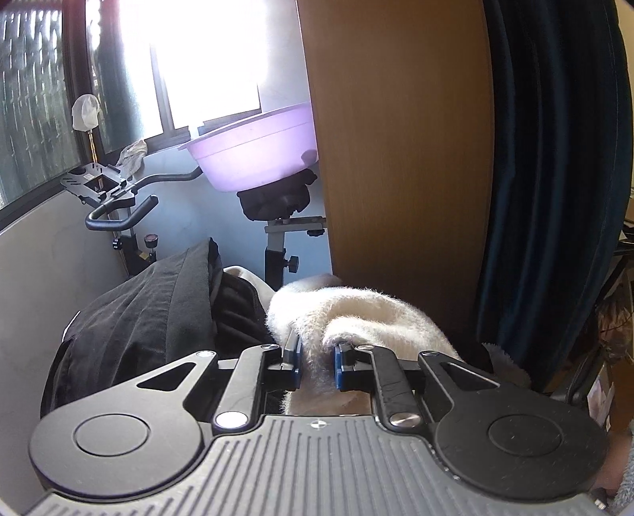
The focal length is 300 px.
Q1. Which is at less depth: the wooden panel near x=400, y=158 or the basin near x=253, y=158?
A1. wooden panel

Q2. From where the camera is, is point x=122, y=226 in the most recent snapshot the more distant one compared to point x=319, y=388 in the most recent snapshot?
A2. yes

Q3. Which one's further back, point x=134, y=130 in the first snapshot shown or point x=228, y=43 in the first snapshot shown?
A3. point x=134, y=130 in the first snapshot shown

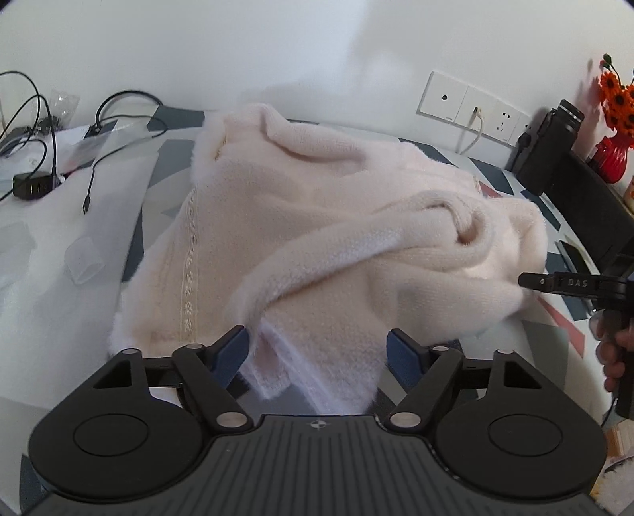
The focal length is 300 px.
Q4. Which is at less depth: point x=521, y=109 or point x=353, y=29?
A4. point x=353, y=29

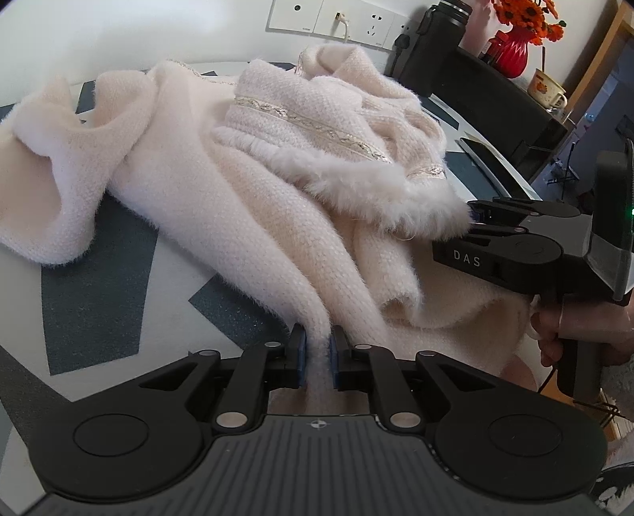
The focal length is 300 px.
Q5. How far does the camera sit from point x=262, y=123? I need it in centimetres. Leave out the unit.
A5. 18.7

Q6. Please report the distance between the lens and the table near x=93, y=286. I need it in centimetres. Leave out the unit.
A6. 14.9

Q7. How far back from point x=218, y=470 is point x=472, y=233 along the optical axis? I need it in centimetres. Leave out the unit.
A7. 12.7

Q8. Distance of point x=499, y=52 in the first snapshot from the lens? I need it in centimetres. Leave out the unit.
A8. 33.1

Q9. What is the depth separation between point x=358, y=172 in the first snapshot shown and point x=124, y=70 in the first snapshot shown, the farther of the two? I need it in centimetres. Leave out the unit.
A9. 65.4

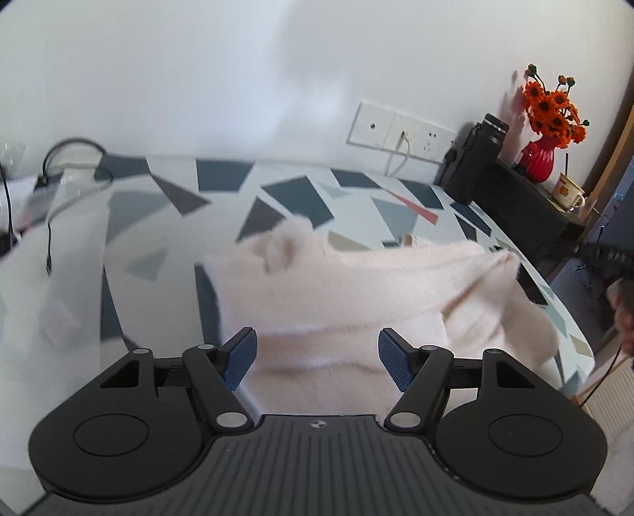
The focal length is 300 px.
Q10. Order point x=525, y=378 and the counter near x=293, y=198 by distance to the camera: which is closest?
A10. point x=525, y=378

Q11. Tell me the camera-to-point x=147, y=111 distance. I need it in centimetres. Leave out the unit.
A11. 40.2

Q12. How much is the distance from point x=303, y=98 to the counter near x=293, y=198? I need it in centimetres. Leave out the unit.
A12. 19.8

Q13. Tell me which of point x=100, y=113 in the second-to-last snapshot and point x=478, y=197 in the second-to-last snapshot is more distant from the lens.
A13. point x=478, y=197 in the second-to-last snapshot

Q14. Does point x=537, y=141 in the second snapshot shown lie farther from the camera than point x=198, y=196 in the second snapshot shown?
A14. yes

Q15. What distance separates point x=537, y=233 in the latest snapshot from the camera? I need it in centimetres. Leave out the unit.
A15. 59.7

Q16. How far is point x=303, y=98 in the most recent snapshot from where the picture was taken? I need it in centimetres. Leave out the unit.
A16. 49.2

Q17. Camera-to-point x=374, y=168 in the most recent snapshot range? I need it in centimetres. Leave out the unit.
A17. 65.0

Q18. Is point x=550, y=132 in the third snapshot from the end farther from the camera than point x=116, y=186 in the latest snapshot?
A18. yes

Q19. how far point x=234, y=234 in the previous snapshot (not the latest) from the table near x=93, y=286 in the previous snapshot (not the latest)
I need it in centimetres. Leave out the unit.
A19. 10.2

